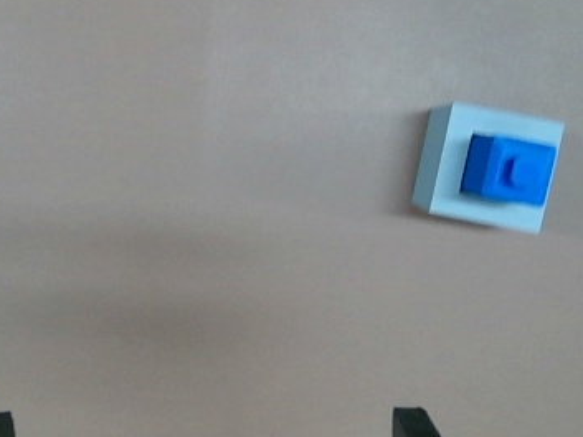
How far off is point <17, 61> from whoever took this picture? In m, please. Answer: 0.582 m.
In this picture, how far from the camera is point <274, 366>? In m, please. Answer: 0.621 m.
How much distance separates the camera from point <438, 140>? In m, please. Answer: 0.543 m.
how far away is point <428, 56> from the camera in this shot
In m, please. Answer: 0.584 m.
